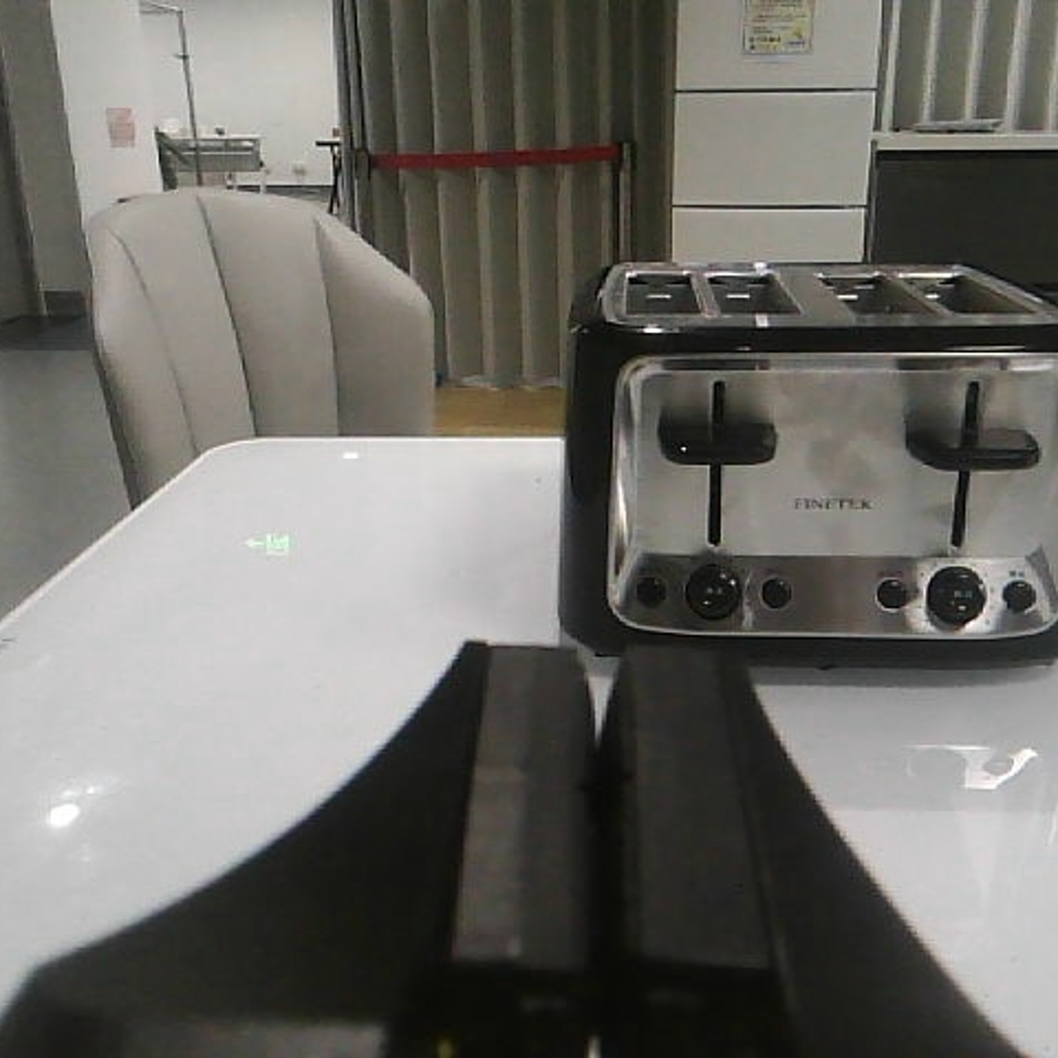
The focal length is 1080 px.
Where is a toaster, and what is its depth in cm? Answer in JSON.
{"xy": [838, 463], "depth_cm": 50.4}
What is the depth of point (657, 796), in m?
0.090
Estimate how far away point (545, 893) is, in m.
0.079
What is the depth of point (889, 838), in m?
0.418
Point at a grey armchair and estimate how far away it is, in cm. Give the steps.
Location: (245, 314)
Edges: (99, 359), (414, 284)
Apparent size = √((414 − 99)² + (359 − 284)²) = 324 px
True size ≈ 46.2 cm
Depth = focal length × true size / apparent size = 1080 × 46.2 / 324 = 154.0 cm
